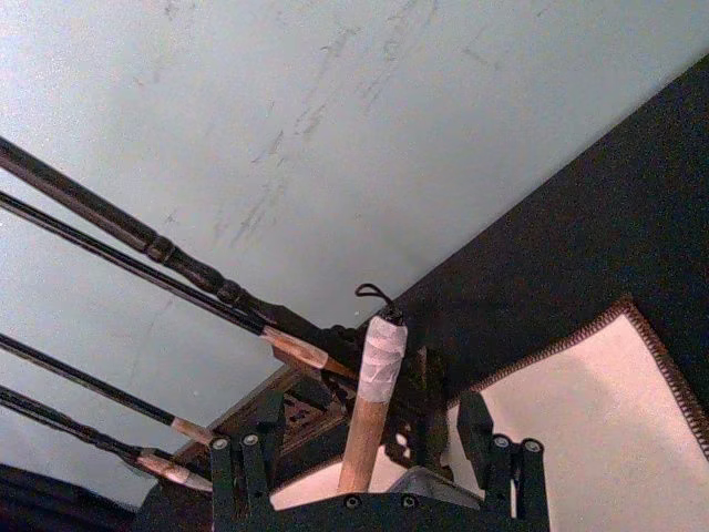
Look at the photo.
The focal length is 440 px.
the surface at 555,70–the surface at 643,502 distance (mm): 255
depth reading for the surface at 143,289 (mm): 480
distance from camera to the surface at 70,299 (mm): 504
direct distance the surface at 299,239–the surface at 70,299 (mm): 302
